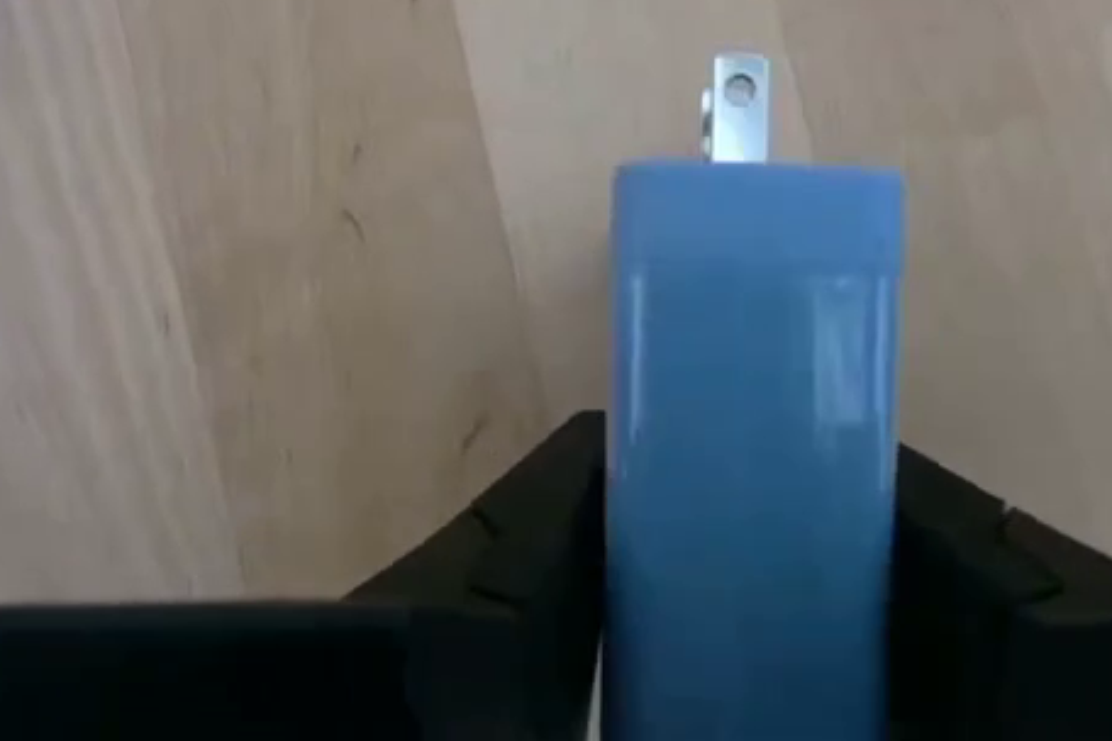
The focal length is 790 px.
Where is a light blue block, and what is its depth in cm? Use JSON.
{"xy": [754, 244], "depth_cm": 7.2}
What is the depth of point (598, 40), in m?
0.11
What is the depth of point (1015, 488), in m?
0.11
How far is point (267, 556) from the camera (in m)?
0.11
